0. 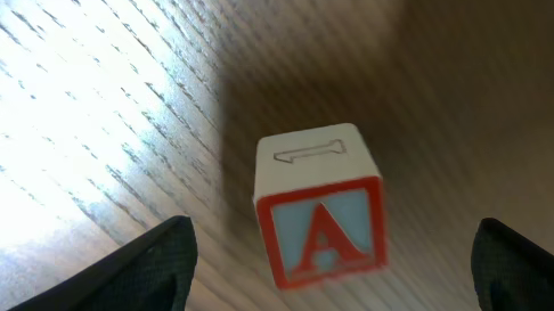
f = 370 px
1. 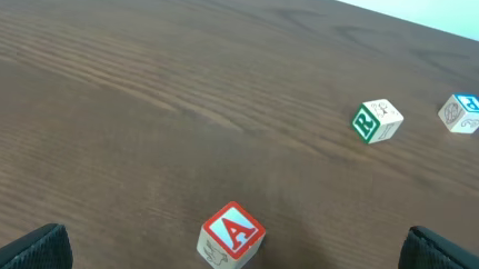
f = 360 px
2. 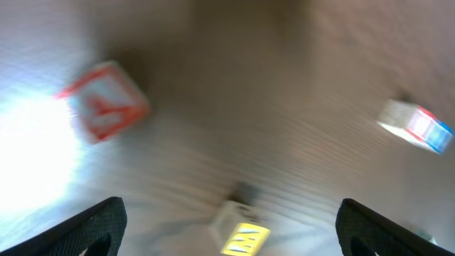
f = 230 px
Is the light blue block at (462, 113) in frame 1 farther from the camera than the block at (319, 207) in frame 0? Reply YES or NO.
YES.
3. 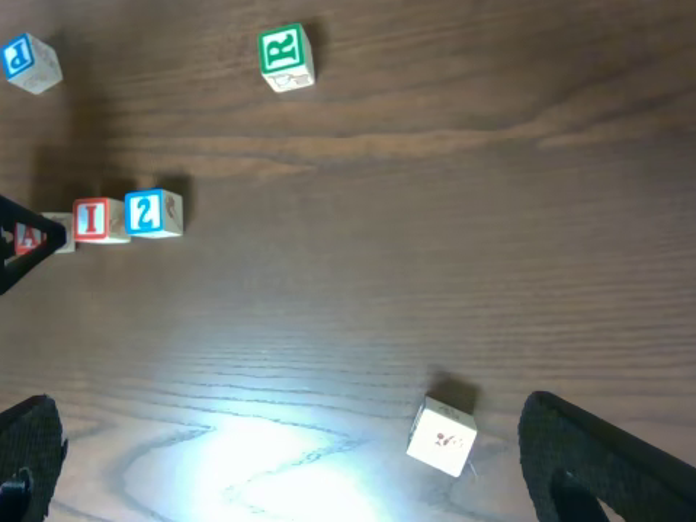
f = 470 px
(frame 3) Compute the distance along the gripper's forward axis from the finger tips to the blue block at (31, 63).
Approx. 0.313 m.
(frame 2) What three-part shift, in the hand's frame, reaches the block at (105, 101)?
0.060 m left, 0.035 m up, 0.036 m forward.
